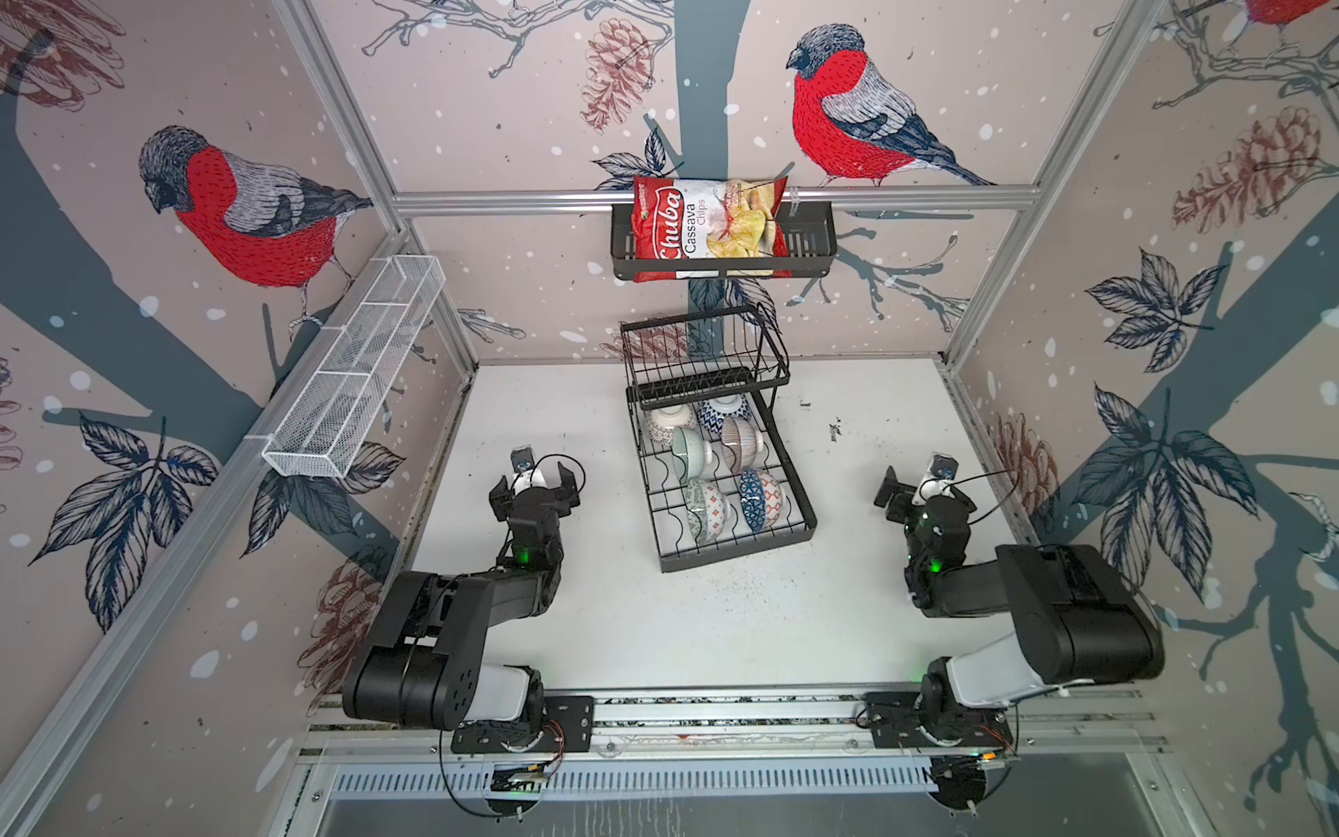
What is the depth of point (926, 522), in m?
0.726
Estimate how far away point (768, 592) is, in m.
0.879
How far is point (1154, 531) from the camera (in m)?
0.734
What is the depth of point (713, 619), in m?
0.850
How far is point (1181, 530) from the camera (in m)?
0.693
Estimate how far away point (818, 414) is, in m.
1.124
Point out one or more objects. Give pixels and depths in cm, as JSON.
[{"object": "orange and blue patterned bowl", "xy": [714, 411], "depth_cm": 104.8}, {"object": "white red dotted bowl", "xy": [667, 420], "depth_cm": 103.3}]
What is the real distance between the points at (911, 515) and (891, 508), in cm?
3.9
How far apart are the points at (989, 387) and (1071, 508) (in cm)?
32.6
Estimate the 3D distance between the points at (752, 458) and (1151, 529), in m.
0.603
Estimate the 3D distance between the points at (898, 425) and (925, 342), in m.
0.267
